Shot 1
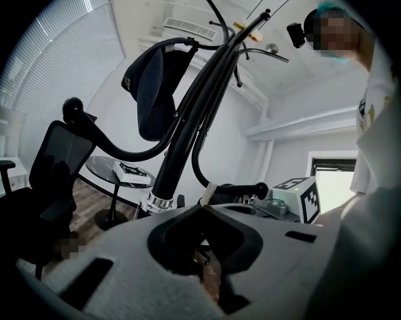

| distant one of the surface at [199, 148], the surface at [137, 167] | The surface at [137, 167] |
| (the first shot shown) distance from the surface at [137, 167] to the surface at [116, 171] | 21.4 centimetres |
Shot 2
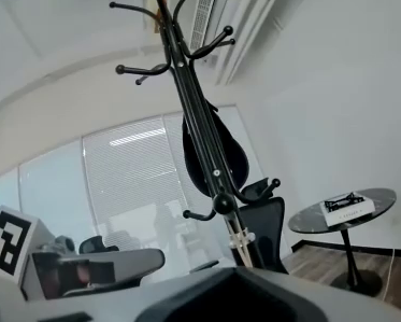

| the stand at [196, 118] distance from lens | 30.7 centimetres |
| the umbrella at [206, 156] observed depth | 28.2 centimetres |
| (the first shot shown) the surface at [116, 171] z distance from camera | 65.5 centimetres |
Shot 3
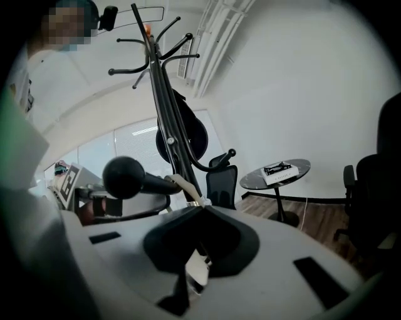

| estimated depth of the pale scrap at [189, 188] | 11.4 centimetres |
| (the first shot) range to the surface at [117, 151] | 7.6 centimetres |
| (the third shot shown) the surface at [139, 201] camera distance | 9.0 centimetres |
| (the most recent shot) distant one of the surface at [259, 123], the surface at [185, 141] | The surface at [259, 123] |
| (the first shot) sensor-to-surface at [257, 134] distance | 160.6 centimetres |
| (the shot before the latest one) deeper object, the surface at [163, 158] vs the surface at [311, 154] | The surface at [163, 158] |
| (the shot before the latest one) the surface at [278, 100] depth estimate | 190.3 centimetres |
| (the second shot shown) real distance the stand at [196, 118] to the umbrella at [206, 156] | 7.9 centimetres |
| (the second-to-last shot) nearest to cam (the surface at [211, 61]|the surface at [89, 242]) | The surface at [89, 242] |
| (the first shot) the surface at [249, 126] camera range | 188.5 centimetres |
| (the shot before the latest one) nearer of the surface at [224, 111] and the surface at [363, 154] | The surface at [363, 154] |
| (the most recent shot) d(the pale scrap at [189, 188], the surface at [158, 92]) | 20.4 centimetres |
